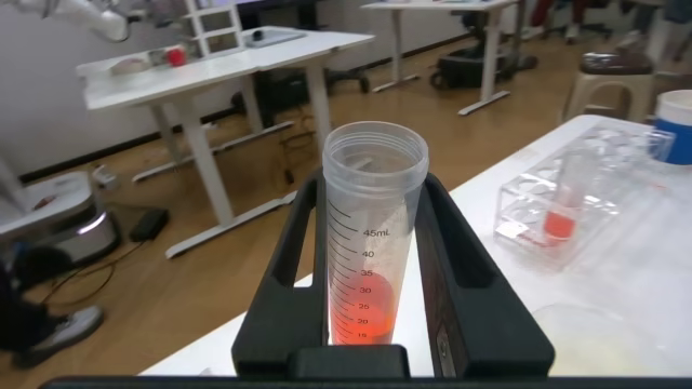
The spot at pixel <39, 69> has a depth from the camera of 2.30 meters.
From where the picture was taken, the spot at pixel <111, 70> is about 1.59 meters away.
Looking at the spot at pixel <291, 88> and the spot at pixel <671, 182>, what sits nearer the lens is the spot at pixel <671, 182>.
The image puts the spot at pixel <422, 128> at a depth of 2.42 meters.
